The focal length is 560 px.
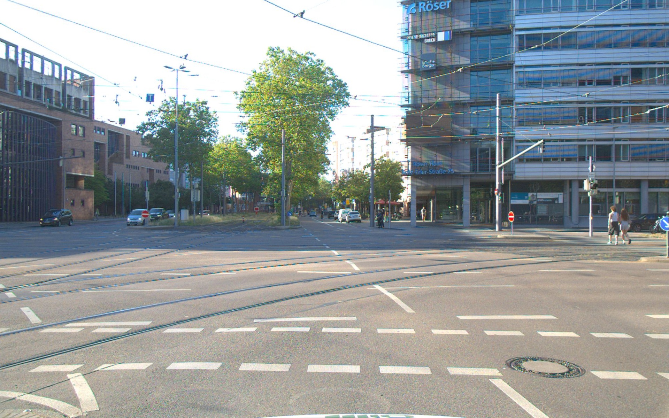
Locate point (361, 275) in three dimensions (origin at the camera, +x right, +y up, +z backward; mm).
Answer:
(529, -1647, -13844)

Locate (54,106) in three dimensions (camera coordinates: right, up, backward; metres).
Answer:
(-37.24, 12.30, -73.26)

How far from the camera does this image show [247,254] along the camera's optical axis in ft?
67.1

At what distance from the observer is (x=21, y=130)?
62.4 metres

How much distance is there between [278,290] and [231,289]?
3.22ft

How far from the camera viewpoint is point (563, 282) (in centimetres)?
1239

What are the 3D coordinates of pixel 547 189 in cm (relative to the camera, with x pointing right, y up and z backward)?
(1968, 145, -5342)

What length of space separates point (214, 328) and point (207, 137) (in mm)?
67384

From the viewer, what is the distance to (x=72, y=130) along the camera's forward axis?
253ft

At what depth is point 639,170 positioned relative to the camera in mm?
50267

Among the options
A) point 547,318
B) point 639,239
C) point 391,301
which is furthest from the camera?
point 639,239

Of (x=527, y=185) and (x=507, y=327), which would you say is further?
(x=527, y=185)

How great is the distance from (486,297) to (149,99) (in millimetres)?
16070

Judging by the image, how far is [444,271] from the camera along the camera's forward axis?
49.2 ft

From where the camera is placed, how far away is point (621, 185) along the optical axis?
51739 mm

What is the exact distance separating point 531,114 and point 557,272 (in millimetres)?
40427

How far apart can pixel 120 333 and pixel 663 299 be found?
29.9 feet

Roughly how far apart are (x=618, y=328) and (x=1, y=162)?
6594cm

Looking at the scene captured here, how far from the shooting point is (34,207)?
64899mm

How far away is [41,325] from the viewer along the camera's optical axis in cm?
797

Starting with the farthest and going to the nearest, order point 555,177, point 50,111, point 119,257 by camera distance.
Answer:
point 50,111, point 555,177, point 119,257

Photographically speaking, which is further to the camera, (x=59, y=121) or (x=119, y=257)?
(x=59, y=121)

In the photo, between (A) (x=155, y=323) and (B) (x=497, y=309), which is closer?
(A) (x=155, y=323)
